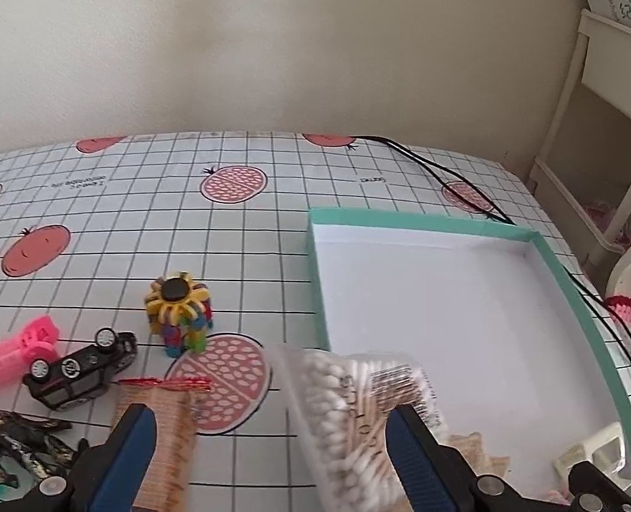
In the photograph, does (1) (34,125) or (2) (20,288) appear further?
(1) (34,125)

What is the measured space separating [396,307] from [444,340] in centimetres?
4.3

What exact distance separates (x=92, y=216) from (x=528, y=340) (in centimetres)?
39.1

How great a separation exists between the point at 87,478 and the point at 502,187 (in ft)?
1.679

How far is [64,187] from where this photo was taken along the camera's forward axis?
34.4cm

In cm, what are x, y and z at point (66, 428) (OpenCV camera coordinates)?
(-13.9, 9.4, 16.4)

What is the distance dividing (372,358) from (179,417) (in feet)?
0.326

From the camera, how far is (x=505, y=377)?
237 mm

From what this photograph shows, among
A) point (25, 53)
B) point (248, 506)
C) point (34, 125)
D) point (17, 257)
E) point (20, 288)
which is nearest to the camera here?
point (248, 506)

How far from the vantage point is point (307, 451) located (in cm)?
14.0

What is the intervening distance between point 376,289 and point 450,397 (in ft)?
0.314

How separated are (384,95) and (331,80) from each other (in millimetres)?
76

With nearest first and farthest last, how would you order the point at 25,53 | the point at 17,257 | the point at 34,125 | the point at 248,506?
the point at 248,506 → the point at 17,257 → the point at 25,53 → the point at 34,125

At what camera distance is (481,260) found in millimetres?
325

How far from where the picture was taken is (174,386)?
181mm

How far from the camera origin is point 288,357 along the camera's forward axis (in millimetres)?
165

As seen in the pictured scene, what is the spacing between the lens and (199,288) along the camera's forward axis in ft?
0.695

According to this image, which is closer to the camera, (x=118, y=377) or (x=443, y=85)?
(x=118, y=377)

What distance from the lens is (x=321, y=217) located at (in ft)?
0.976

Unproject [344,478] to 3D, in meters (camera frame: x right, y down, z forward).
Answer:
(0.014, 0.088, 0.133)

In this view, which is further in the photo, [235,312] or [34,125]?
[34,125]

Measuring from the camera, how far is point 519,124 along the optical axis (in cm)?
52.1

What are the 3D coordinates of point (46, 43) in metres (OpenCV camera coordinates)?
(-0.348, -0.315, 0.368)
